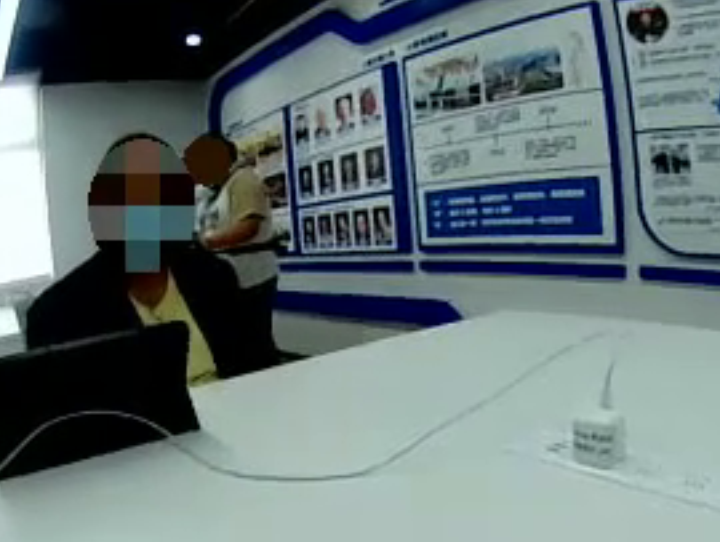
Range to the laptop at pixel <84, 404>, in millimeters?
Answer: 495mm
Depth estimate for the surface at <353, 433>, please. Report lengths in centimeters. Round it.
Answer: 51cm
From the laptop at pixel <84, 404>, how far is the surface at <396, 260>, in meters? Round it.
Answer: 2.74m
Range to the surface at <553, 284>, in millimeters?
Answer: 2399mm
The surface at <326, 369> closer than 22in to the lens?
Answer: no
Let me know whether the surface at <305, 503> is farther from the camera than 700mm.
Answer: no
